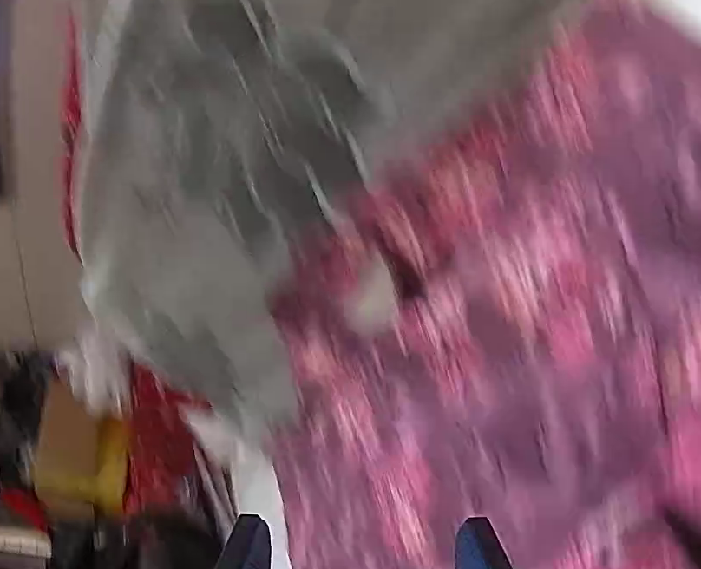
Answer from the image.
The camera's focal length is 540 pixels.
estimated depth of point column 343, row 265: 33 cm
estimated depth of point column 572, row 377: 15 cm
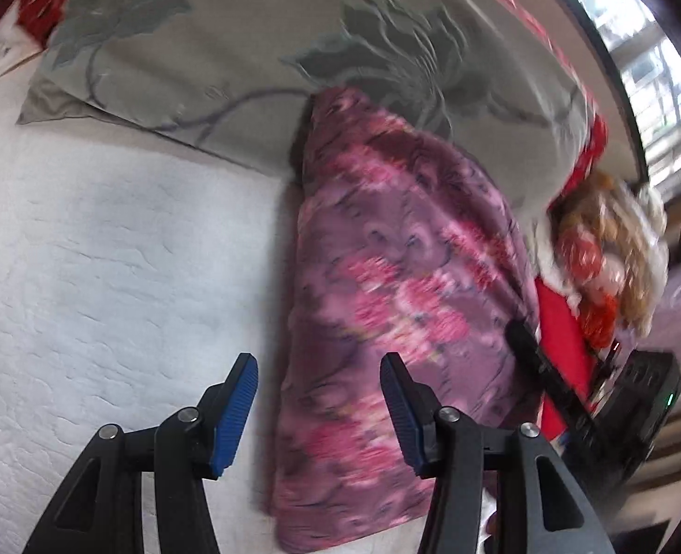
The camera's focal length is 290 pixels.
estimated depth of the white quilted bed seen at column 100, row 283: 14 cm
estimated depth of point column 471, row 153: 27 cm
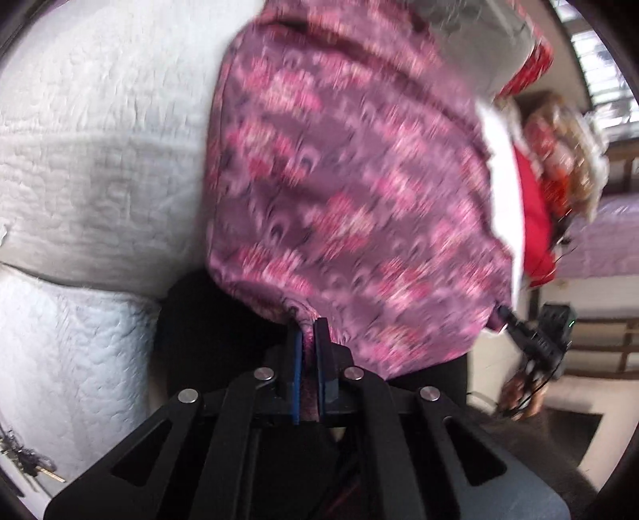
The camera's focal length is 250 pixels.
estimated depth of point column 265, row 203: 17 cm
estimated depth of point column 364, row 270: 22 cm
